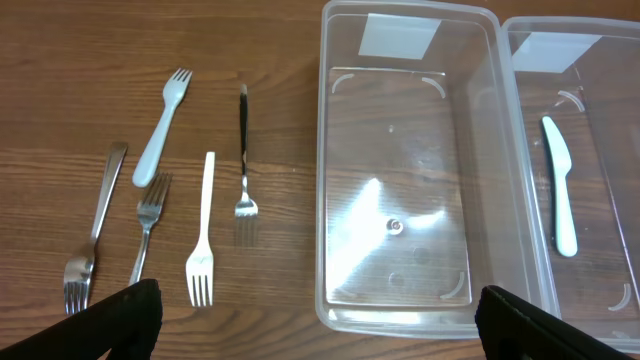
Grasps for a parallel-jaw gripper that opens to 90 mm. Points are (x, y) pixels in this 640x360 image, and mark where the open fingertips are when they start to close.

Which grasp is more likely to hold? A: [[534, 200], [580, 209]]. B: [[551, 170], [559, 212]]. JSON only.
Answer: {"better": "A", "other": "too_narrow"}

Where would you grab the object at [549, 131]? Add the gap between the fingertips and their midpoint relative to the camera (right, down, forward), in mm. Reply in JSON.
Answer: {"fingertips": [[541, 182], [568, 187]], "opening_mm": 34, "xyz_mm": [280, 5, 387]}

